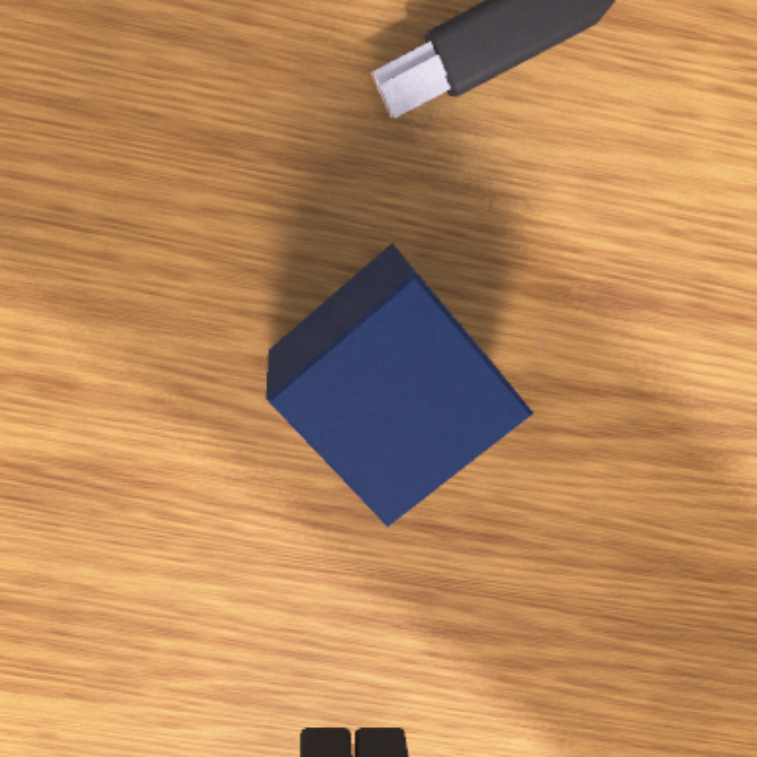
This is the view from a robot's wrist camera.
- With a tolerance of 0.02 m, is the gripper pointed at the cube near column 391, row 387? Answer in JSON.
- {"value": false}
- how far the plug near column 501, row 32 from gripper fingers
Use m. Round it. Answer in JSON.
- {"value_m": 0.16}
- How far laterally do the gripper fingers have to travel to be aligned with the surface at column 465, row 310 (m)? Round it. Answer in JSON. Positive means right.
- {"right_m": 0.04}
- In the left-right direction, how far is the surface at column 652, row 589 from the fingers (m)? Round it. Answer in JSON. Positive means right.
- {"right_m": 0.10}
- How far forward is the cube near column 391, row 387, measured from the fingertips along where the gripper points (m)? Round it. Answer in JSON.
- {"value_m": 0.07}
- In the gripper's frame of reference, is the surface at column 465, row 310 up or down from the jaws' axis, and how much (m)? Round it. Answer in JSON. Count up as positive.
- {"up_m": 0.04}
- Approach-axis distance from fingertips to the surface at column 465, row 310, please. Use m. Round it. Answer in JSON.
- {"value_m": 0.12}
